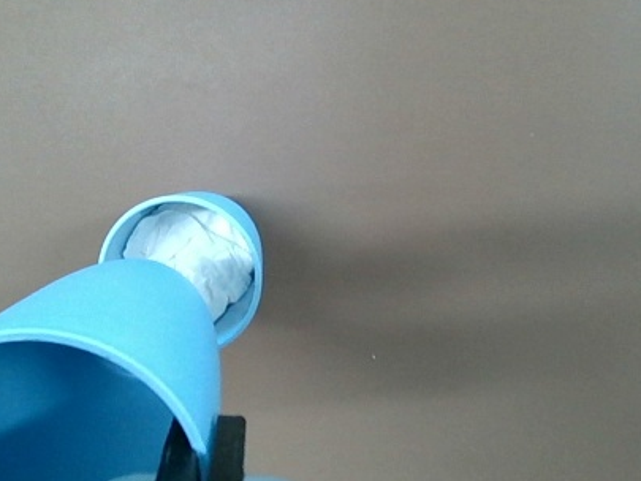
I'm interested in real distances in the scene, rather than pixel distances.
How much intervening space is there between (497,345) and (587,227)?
0.303 ft

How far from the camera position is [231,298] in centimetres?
32.9

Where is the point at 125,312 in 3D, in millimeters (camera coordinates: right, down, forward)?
(-50, 19, 154)

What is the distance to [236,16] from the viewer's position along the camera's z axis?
367mm

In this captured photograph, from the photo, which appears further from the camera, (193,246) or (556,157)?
(556,157)

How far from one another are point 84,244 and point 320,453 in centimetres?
21.2

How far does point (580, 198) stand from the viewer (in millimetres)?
393

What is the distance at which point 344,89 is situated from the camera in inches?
14.85

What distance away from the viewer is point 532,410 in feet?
1.371

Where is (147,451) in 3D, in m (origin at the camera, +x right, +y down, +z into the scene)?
(-0.059, 0.072, 0.204)

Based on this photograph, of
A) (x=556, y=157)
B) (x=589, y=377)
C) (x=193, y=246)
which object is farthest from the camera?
(x=589, y=377)

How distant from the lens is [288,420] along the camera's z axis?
415mm

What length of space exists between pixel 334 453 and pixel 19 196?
0.272m

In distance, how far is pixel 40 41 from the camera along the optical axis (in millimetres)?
366

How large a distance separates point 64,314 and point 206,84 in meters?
0.260

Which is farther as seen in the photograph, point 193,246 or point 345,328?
point 345,328

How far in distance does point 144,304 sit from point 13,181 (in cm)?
27.0

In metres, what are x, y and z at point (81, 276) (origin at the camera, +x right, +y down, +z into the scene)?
(-0.072, 0.011, 0.177)

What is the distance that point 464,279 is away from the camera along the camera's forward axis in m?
0.401

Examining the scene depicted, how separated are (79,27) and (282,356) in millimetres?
248

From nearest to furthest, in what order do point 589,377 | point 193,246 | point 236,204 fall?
point 193,246, point 236,204, point 589,377

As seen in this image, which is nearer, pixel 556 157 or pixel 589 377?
pixel 556 157

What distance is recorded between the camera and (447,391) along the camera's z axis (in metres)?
0.414
